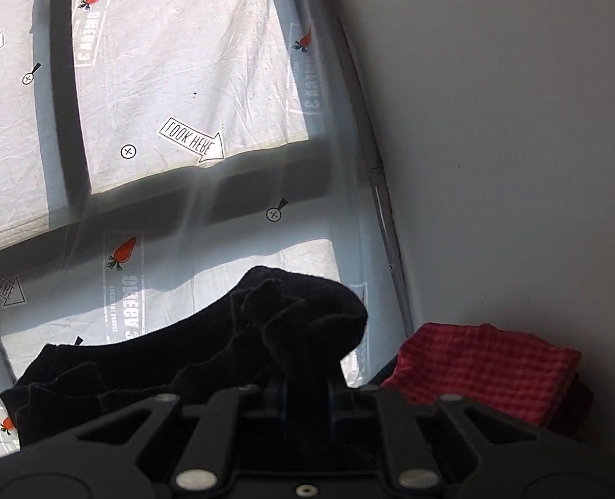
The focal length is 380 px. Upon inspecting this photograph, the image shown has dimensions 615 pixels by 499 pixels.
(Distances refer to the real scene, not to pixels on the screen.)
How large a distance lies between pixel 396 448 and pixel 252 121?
720 mm

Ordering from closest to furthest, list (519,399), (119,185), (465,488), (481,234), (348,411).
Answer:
1. (465,488)
2. (348,411)
3. (519,399)
4. (481,234)
5. (119,185)

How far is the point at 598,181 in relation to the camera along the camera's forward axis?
32.8cm

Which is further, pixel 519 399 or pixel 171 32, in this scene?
pixel 171 32

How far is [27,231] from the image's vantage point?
23.23 inches

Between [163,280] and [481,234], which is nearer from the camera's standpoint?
[481,234]

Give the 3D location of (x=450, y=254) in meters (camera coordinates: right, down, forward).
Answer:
(0.256, 0.007, 0.653)

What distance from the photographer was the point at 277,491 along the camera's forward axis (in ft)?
0.17

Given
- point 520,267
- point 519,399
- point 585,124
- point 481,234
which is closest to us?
point 585,124

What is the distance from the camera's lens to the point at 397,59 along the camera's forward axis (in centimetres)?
61.9

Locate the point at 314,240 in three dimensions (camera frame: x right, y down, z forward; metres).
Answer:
(0.014, -0.019, 0.755)

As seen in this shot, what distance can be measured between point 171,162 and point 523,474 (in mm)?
716

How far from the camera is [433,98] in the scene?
1.860 ft

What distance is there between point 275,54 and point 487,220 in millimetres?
528

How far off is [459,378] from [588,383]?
0.623 feet

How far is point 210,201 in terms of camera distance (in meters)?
0.69

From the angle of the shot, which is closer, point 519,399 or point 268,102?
point 519,399

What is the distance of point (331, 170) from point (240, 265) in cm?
25.9

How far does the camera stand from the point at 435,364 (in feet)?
1.67

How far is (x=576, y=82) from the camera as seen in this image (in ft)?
1.03

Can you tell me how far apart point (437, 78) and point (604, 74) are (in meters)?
0.29

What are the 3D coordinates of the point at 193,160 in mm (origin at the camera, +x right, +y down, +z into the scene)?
(-213, -169, 682)

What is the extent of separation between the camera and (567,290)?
0.41 m
